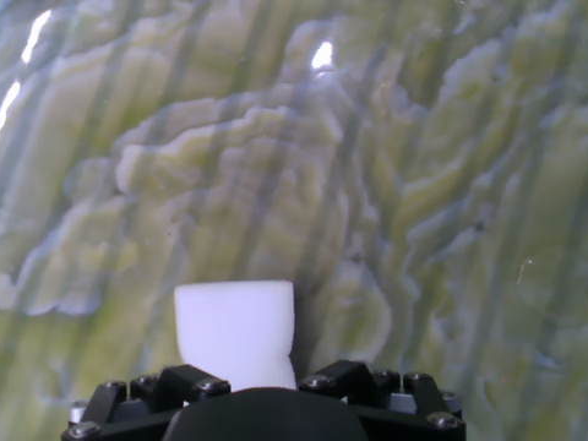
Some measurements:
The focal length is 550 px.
the surface at 131,31 range from camera (mm)	355
the surface at 87,130 range from camera (mm)	349
the surface at 37,354 range from camera (mm)	338
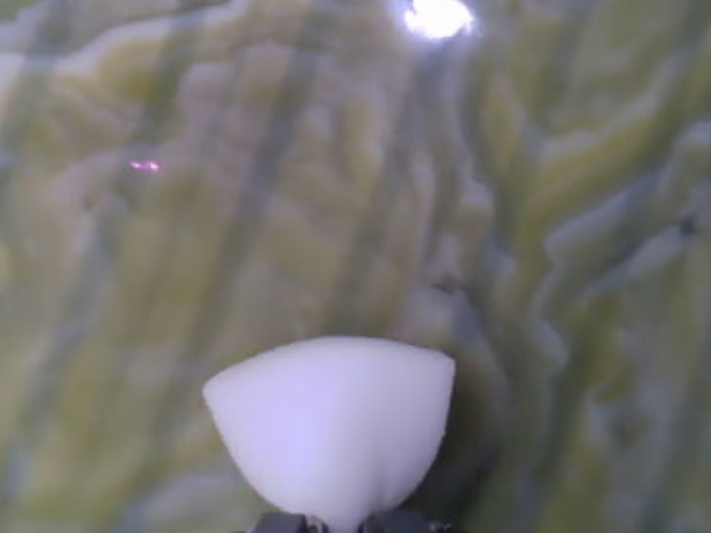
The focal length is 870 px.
the surface at 161,275 range from camera (mm)	281
the surface at 543,392 range from camera (mm)	284
the surface at 447,53 range from camera (mm)	289
